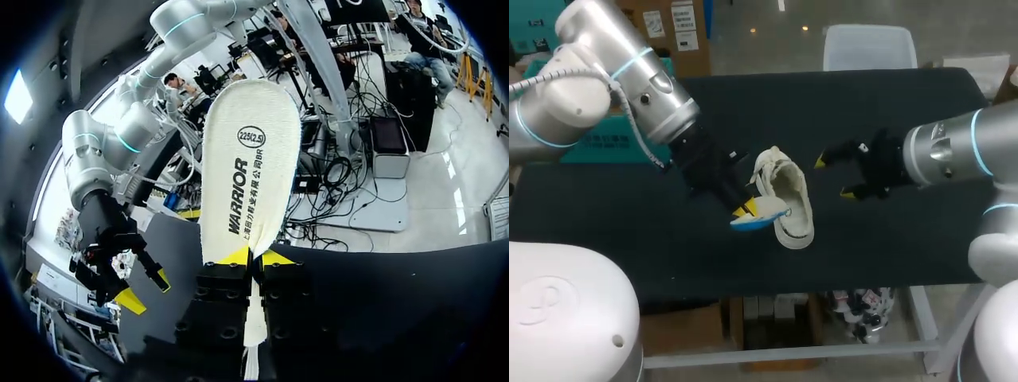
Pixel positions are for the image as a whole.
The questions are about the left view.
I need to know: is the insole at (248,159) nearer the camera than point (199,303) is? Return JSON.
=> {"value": false}
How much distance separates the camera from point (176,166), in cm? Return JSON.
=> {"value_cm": 191.1}
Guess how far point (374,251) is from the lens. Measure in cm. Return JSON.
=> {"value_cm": 70.7}
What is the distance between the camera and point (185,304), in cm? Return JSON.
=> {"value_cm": 29.2}
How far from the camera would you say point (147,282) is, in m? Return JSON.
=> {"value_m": 0.399}
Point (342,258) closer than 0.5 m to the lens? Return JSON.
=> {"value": true}
